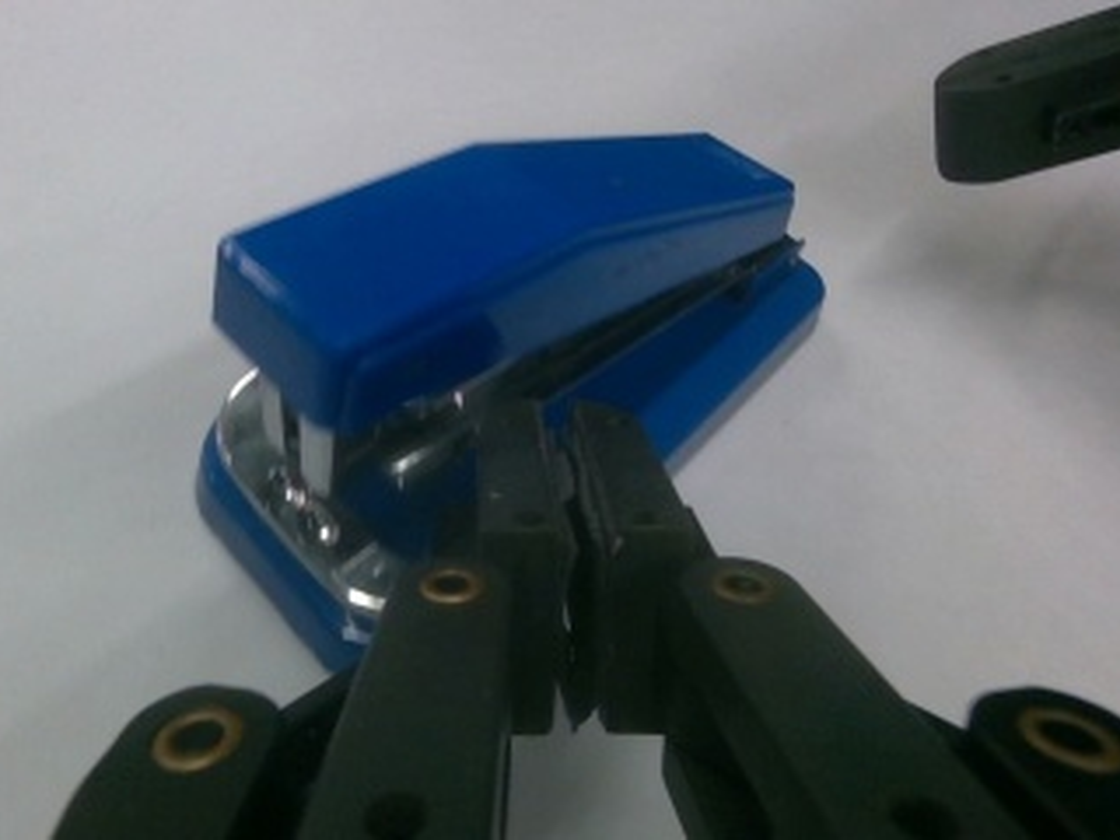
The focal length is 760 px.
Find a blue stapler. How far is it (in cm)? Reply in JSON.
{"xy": [554, 271], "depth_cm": 9.3}
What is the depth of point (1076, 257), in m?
0.205
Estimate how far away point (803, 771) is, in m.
0.049
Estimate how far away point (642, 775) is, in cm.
10.8
